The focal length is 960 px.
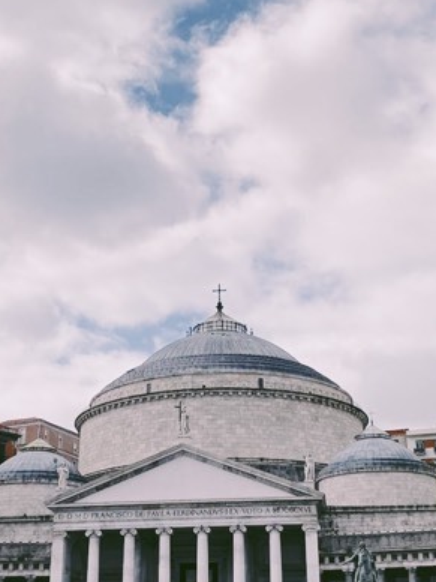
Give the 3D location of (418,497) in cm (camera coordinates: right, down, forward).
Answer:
(1333, 1375, 6502)

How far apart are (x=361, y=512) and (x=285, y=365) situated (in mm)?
14185

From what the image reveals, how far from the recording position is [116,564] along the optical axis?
57.2 m

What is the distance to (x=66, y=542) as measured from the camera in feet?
181

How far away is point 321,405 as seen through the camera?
71005 mm

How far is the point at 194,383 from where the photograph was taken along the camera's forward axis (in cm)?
6900

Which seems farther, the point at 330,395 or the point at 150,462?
the point at 330,395

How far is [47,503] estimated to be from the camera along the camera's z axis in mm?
55489

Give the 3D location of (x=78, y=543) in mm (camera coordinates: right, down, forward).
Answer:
(-8150, 14776, 56754)

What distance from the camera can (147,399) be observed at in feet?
227

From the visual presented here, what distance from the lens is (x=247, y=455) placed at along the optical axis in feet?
218

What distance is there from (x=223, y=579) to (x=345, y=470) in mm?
11566

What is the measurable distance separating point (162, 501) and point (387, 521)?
51.8 ft

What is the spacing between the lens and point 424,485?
65880mm

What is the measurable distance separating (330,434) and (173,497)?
19.6 m

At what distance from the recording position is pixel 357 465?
63904 mm

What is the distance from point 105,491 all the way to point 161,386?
1555cm

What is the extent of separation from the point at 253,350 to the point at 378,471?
1521cm

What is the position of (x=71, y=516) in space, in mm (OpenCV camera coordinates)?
(-8319, 12793, 54918)

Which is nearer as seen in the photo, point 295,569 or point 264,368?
point 295,569
